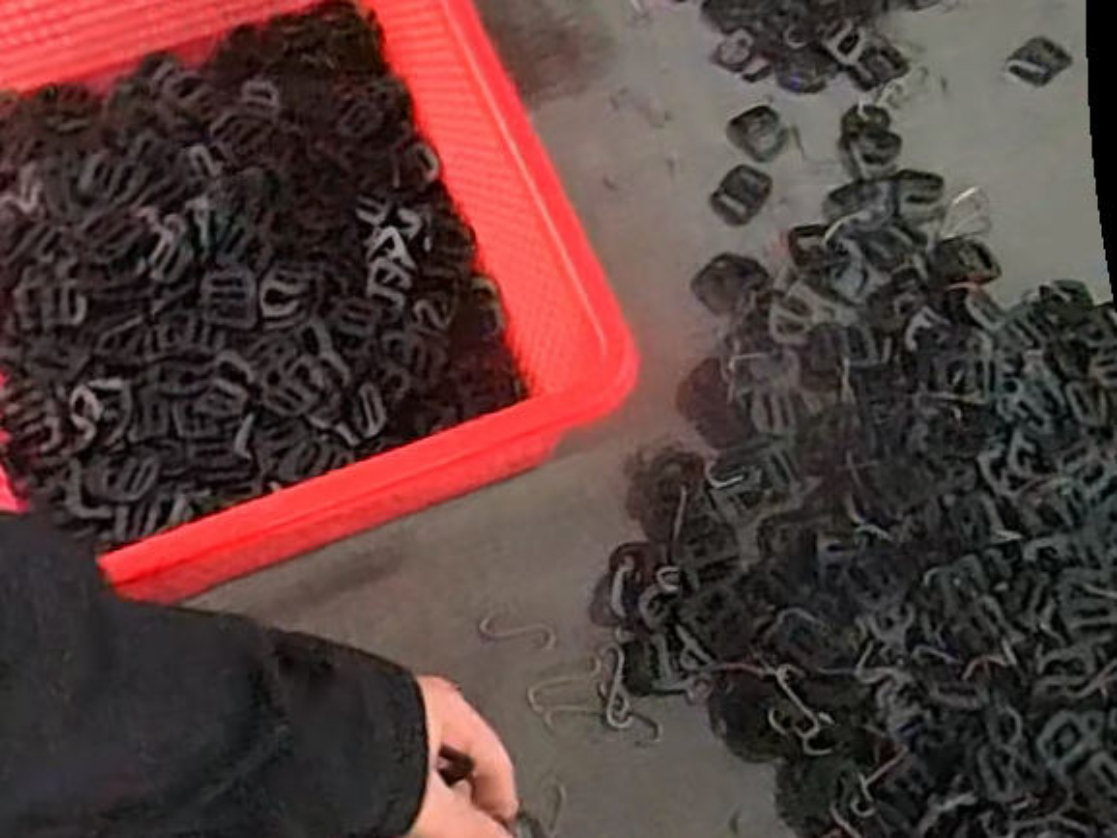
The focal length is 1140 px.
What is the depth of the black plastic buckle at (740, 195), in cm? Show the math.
Opposite edges: (760, 170), (720, 218)
True size ≈ 3.4 cm
Apparent size = √((760 − 720)² + (218 − 170)²) = 62 px
Distance = focal length × true size / apparent size = 1140 × 3.4 / 62 = 62.5 cm
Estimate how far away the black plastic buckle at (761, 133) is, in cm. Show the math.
Opposite edges: (740, 113), (779, 154)
True size ≈ 3.2 cm
Apparent size = √((779 − 740)² + (154 − 113)²) = 57 px
Distance = focal length × true size / apparent size = 1140 × 3.2 / 57 = 64.0 cm
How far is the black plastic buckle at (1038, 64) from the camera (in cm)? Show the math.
Opposite edges: (1016, 78), (1059, 44)
True size ≈ 3.2 cm
Apparent size = √((1059 − 1016)² + (78 − 44)²) = 55 px
Distance = focal length × true size / apparent size = 1140 × 3.2 / 55 = 66.3 cm
